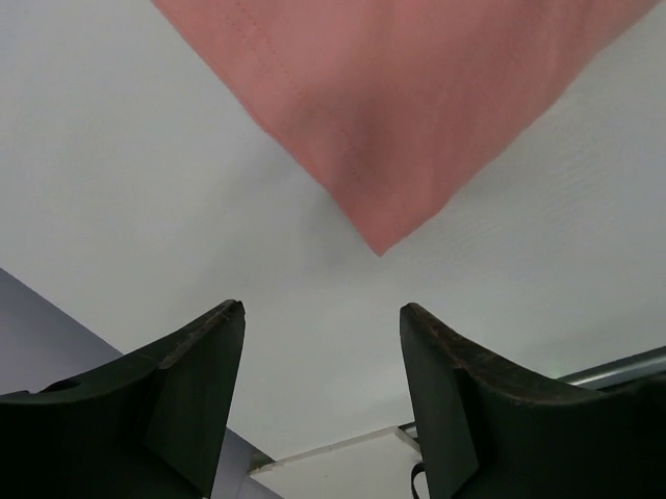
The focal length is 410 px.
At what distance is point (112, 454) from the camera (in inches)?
2.37

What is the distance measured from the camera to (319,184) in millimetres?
185

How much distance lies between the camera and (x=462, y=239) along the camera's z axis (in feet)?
0.606

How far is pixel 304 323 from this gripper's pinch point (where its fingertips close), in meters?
0.099

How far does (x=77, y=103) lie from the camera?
7.47 inches

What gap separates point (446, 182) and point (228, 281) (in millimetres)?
137

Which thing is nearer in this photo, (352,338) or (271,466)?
(352,338)

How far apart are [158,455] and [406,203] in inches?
5.36

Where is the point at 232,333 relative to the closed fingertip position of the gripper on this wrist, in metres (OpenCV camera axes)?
(-0.026, 0.008, -0.025)

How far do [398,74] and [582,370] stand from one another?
181 millimetres

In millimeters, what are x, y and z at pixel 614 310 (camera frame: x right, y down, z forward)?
(130, 26, 188)

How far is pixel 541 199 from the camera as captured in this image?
0.542 feet

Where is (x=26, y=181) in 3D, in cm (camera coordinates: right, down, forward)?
(-17.6, -4.2, 22.8)

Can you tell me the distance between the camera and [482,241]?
0.183 metres

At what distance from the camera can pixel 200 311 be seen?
261 mm

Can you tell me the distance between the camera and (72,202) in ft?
0.752

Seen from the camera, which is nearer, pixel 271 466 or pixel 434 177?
pixel 434 177

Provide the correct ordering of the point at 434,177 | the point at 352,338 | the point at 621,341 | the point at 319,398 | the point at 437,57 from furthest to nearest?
the point at 319,398
the point at 352,338
the point at 621,341
the point at 434,177
the point at 437,57

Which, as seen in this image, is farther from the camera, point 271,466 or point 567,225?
point 271,466

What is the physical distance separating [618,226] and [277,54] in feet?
0.500

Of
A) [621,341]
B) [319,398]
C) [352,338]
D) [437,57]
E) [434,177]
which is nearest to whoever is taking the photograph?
[437,57]

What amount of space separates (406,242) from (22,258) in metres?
0.258

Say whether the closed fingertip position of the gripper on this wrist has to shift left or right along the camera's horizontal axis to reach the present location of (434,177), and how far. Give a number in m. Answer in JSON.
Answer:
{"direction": "right", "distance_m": 0.047}

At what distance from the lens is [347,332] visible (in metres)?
0.240

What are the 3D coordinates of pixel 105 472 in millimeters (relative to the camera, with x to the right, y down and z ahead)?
(-35, 33, 61)

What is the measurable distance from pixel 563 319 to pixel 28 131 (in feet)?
0.938

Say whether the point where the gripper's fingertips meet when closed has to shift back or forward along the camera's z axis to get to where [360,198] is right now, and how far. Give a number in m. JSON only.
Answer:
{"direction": "forward", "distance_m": 0.033}
